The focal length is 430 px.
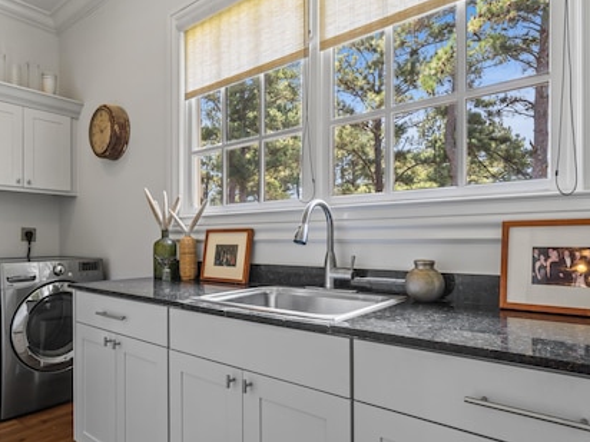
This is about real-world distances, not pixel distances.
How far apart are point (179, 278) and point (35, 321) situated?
110 cm

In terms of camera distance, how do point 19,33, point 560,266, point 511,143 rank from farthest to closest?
point 19,33 → point 511,143 → point 560,266

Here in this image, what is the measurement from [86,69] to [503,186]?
3.00 meters

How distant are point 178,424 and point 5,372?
1.62 metres

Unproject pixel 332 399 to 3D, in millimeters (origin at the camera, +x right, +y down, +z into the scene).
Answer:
(95, 462, 1089)

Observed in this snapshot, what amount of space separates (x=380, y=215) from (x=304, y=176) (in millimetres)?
457

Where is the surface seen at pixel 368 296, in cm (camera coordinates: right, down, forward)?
(27, 28, 160)

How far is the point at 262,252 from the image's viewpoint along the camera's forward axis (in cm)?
208

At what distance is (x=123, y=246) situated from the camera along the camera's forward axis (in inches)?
110

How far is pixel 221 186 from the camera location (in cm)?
241

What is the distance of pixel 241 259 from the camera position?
209 cm

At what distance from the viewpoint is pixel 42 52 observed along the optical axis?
3347mm

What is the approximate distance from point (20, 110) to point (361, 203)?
2544 mm

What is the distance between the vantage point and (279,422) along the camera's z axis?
3.90 ft

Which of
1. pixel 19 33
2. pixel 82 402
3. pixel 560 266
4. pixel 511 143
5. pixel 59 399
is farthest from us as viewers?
pixel 19 33

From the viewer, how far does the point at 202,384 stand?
1.39m

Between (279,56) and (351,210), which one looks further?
(279,56)

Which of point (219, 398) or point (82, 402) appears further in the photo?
point (82, 402)

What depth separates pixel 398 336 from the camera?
981 mm

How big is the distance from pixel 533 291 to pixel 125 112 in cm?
255

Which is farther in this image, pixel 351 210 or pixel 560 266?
pixel 351 210

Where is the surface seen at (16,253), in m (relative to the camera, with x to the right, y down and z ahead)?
(-2.14, 0.25, 3.08)

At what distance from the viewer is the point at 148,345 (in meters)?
1.57
